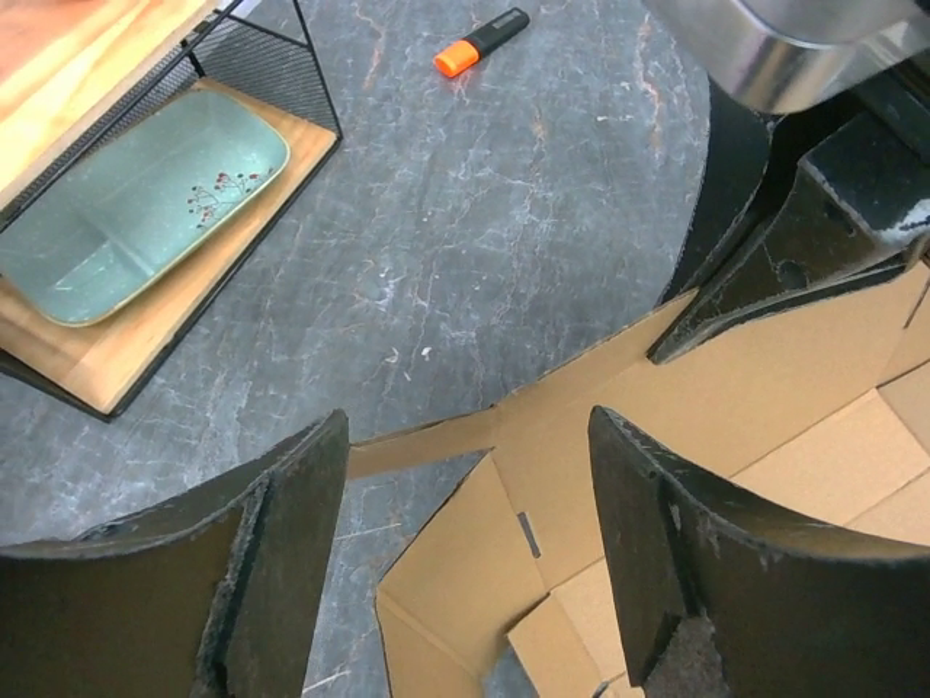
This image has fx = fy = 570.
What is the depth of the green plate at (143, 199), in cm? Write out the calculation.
True span: about 21.7 cm
Edge pixels: (24, 296), (251, 112)
Apparent span = sqrt((251 - 24)^2 + (296 - 112)^2) = 292 px
Distance from the camera = focal length * true span / apparent span = 570 * 21.7 / 292 = 42.4 cm
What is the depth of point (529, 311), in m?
0.427
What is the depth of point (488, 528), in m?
0.245
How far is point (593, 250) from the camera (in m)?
0.446
